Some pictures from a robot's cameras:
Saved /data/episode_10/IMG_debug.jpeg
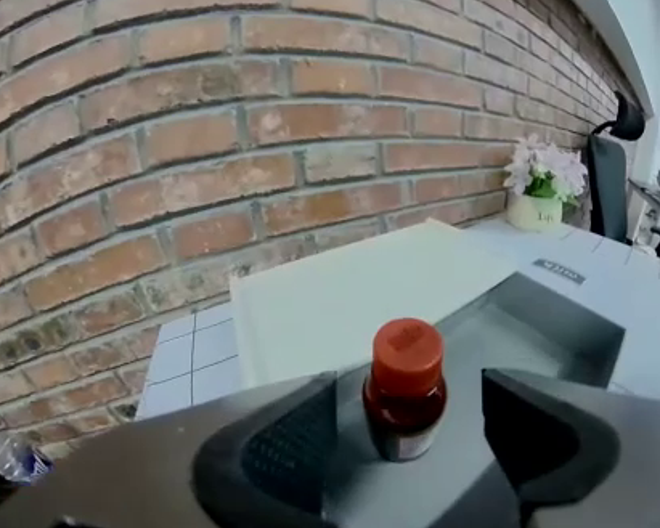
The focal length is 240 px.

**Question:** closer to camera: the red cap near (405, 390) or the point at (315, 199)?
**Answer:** The red cap near (405, 390).

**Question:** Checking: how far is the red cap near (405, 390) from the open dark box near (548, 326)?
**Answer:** Roughly 194 mm.

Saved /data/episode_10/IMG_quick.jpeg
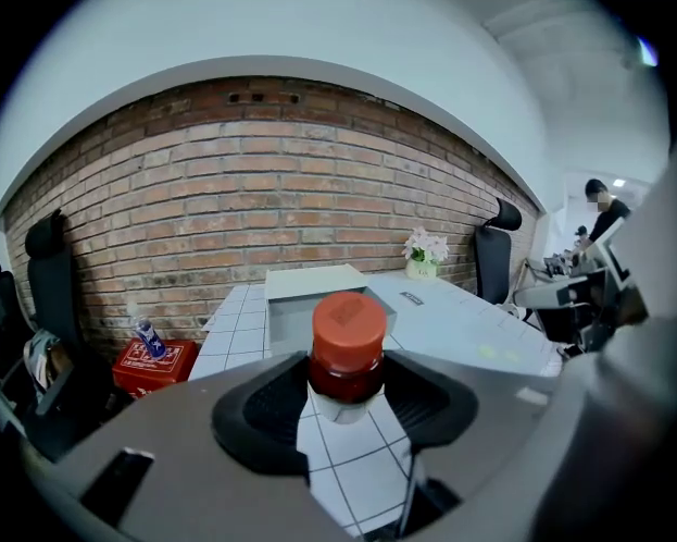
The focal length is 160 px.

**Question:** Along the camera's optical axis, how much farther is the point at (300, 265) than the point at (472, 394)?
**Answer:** Roughly 534 mm.

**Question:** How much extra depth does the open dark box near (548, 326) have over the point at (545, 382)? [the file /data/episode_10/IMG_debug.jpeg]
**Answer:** Roughly 116 mm.

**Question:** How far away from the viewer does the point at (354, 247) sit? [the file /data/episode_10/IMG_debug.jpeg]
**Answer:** Roughly 258 mm.

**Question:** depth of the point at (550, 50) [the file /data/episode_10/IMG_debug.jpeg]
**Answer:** Roughly 328 mm.

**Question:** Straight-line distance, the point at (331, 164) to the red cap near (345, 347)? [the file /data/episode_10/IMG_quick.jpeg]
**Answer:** Roughly 581 mm.

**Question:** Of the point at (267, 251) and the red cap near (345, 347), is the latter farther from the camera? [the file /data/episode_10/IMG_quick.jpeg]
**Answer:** No.

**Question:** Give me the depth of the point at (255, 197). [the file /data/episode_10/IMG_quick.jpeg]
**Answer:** Roughly 454 mm.

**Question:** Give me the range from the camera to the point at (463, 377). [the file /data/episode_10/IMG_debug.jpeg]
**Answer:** Roughly 173 mm.

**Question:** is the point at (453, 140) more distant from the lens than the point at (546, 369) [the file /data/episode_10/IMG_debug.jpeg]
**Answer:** Yes.

